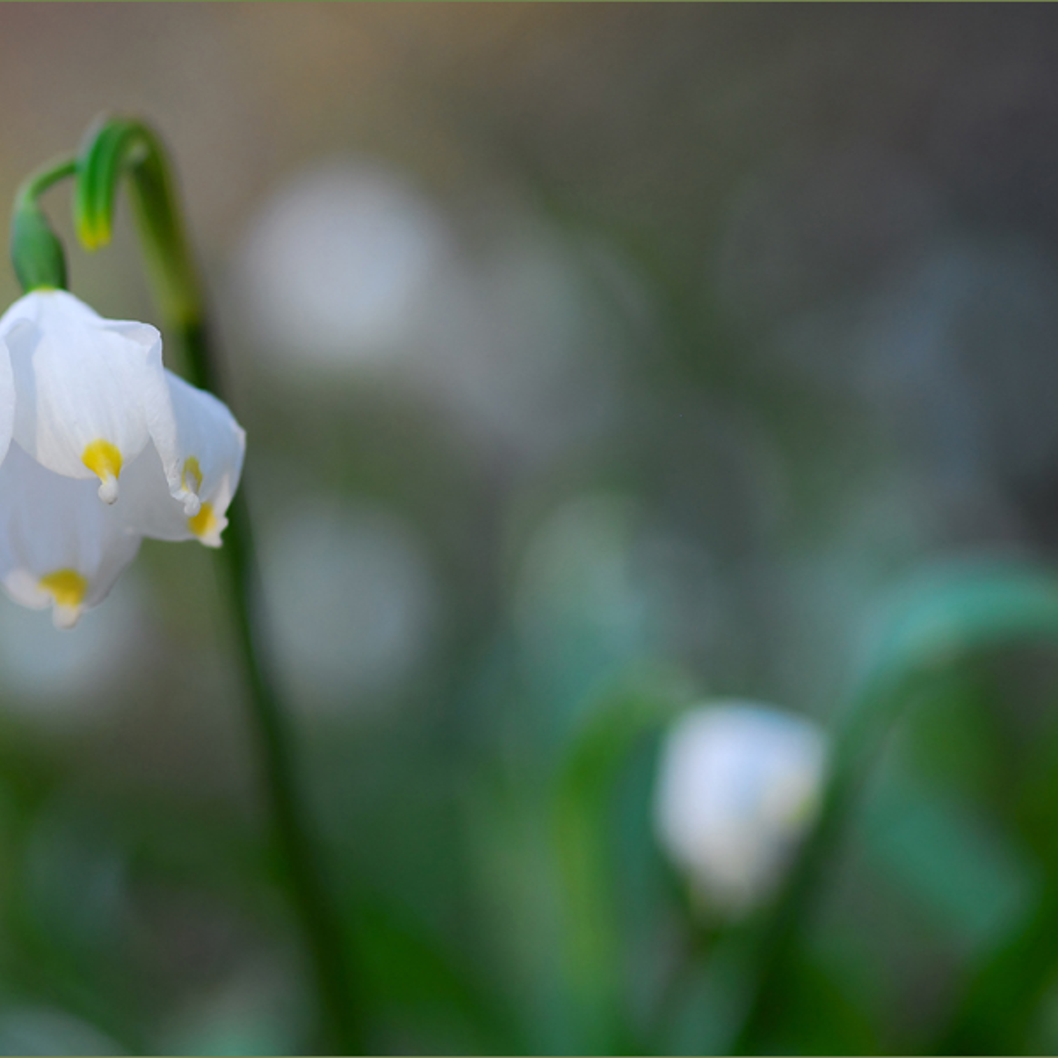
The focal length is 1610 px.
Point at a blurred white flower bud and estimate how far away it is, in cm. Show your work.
Position in the image: (737, 798)
Edge pixels: (712, 913), (758, 705)
Size in the image = √((758 - 712)² + (913 - 705)²) = 213 px
Real size ≈ 2.0 cm
Depth = focal length · real size / size in the image = 1610 · 2.0 / 213 = 15.1 cm
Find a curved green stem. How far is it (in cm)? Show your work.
Position in the image: (236, 554)
Edge pixels: (116, 125), (348, 1053)
Size in the image = √((348 - 116)² + (1053 - 125)²) = 957 px
Real size ≈ 6.9 cm
Depth = focal length · real size / size in the image = 1610 · 6.9 / 957 = 11.6 cm
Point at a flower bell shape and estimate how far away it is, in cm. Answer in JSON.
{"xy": [62, 449], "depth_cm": 10.3}
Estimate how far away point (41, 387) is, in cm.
10.4
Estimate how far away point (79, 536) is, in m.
0.109
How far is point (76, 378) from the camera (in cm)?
10.3
